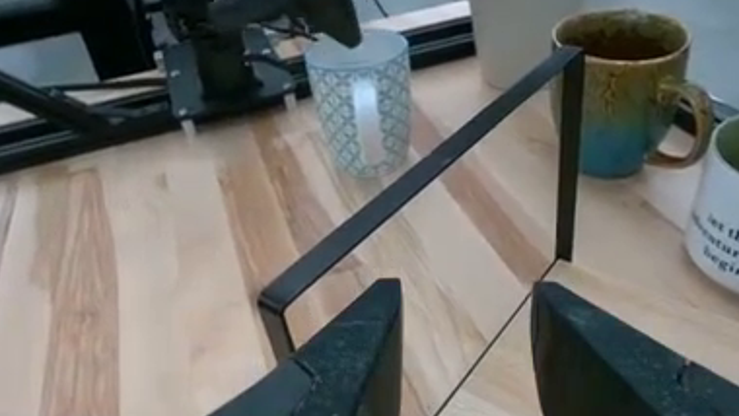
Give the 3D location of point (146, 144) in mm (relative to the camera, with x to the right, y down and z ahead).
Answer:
(-223, -64, 648)

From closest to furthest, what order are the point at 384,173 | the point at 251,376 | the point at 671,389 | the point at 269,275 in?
the point at 671,389 < the point at 251,376 < the point at 269,275 < the point at 384,173

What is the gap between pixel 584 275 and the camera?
0.35 metres

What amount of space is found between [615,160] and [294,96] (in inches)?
13.44

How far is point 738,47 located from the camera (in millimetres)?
2552

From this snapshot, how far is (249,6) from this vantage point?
0.41m

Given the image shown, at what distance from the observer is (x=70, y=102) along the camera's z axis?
0.63 m

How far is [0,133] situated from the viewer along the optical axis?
66.1cm

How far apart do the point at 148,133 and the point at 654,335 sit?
1.725 feet

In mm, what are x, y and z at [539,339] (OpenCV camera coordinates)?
(26, 20, 94)

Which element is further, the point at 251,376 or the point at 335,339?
the point at 251,376

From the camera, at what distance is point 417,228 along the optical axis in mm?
482

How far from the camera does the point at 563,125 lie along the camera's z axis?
315mm

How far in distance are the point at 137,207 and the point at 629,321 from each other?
41.6cm

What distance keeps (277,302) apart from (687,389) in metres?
0.13

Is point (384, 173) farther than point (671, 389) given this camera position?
Yes

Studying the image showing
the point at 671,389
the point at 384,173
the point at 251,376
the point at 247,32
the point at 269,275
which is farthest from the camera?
the point at 247,32

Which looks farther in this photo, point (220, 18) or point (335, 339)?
point (220, 18)

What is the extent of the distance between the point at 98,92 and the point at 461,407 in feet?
2.06

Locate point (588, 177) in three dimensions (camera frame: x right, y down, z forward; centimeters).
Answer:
(18.0, -2.5, 50.7)

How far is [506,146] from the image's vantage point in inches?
22.12

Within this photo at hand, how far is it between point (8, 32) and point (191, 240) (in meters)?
0.62

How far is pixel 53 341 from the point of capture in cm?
43.8
